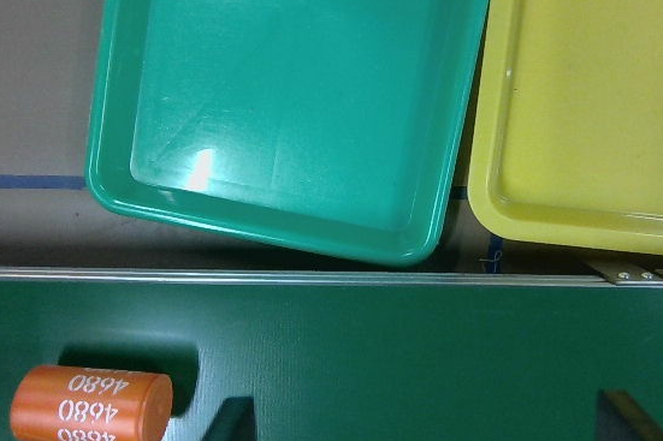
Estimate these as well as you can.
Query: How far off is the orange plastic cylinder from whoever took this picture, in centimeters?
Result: The camera is 32.6 cm from the orange plastic cylinder.
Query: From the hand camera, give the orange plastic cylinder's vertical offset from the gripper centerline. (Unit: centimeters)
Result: A correction of 7.8 cm down.
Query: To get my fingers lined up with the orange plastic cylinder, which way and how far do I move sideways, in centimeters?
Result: 19.8 cm left, more or less.
